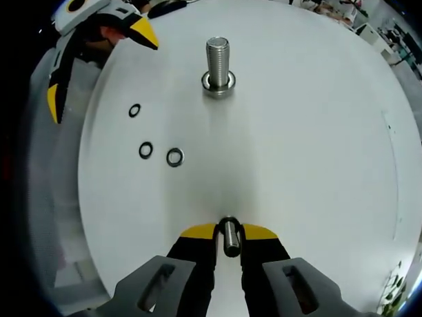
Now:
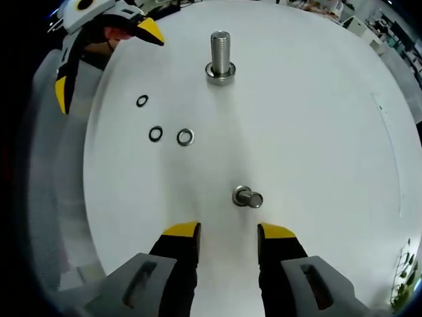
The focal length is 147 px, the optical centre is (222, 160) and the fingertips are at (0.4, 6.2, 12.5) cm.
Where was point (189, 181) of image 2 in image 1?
[179, 196]
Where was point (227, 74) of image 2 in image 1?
[225, 87]
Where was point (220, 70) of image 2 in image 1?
[218, 83]
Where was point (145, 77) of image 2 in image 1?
[140, 82]
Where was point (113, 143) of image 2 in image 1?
[105, 154]
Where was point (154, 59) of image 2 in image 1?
[150, 62]
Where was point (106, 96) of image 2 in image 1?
[101, 100]
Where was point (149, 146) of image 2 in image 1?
[139, 163]
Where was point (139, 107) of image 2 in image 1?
[131, 117]
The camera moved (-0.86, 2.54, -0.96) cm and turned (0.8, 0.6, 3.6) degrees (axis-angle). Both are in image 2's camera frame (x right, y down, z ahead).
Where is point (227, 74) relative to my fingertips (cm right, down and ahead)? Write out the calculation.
In image 1: (225, 87)
Lens distortion: too large to triangulate
Estimated depth: about 14.8 cm
Right of the camera: about 0.5 cm
Down from the camera: about -10.0 cm
Offset = (right, down, depth) - fingertips = (0.5, -10.0, 14.8) - (0.4, 6.2, 12.5) = (0.1, -16.2, 2.3) cm
Between the fingers? no
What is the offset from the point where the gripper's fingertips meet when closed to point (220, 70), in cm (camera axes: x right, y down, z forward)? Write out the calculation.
In image 1: (218, 83)
Lens distortion: too large to triangulate
Estimated depth: about 14.3 cm
Right of the camera: about -0.2 cm
Down from the camera: about -10.1 cm
Offset = (right, down, depth) - fingertips = (-0.2, -10.1, 14.3) - (0.4, 6.2, 12.5) = (-0.6, -16.3, 1.8) cm
Between the fingers? no
